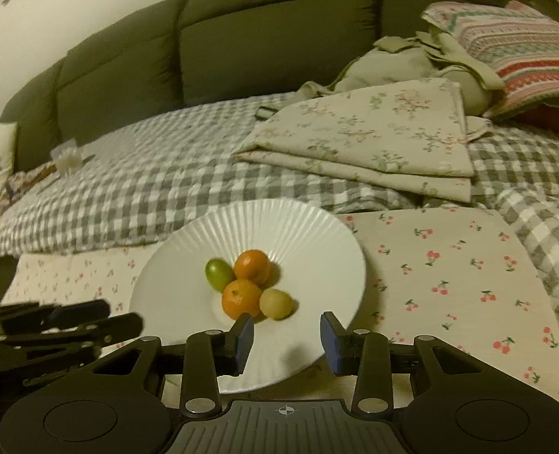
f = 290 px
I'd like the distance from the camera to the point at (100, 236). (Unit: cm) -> It's about 38.7 centimetres away.
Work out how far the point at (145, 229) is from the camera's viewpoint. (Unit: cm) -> That's 36.9 centimetres.
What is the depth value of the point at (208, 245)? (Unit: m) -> 0.309 metres from the camera.
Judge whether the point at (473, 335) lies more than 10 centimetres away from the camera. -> Yep
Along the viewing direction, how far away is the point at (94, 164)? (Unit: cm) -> It's about 54.9 centimetres away.
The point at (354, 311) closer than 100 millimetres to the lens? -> Nope
